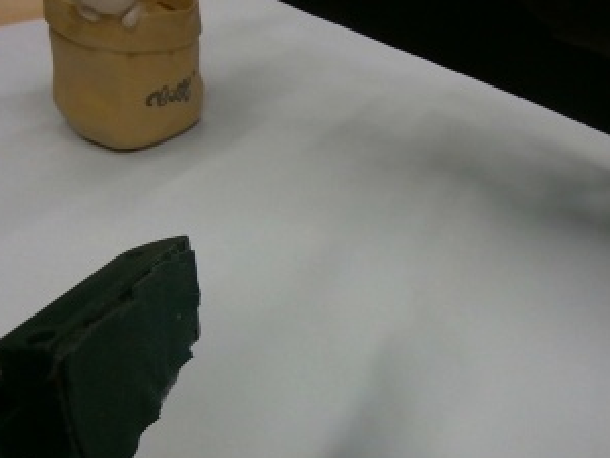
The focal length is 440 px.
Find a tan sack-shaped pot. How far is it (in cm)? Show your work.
Position in the image: (127, 70)
Opposite edges: (123, 25), (123, 147)
Size in the image = 147 − 25 = 122 px
Real size ≈ 6.7 cm
Distance from the camera = focal length × real size / size in the image = 440 × 6.7 / 122 = 24.2 cm
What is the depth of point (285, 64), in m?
0.403
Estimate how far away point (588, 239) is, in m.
0.315
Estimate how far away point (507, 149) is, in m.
0.382
